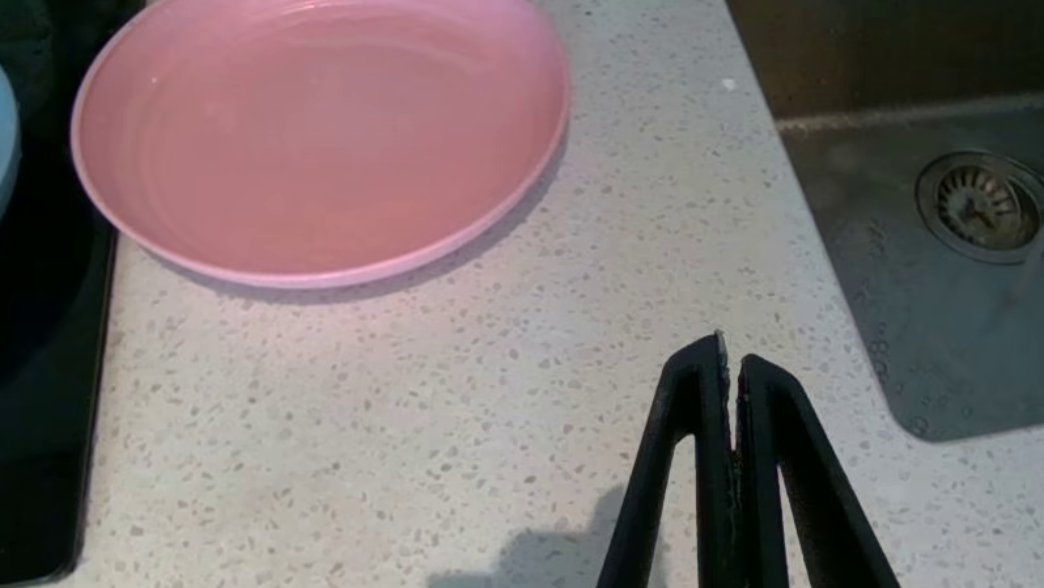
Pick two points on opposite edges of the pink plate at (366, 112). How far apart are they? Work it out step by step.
Physical size ≈ 19.4 cm
Edges: (70, 146), (571, 90)
Size in pixels = √((571 − 70)² + (146 − 90)²) = 504 px
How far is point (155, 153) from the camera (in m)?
0.35
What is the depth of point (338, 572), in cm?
27.7
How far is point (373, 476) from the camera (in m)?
0.29
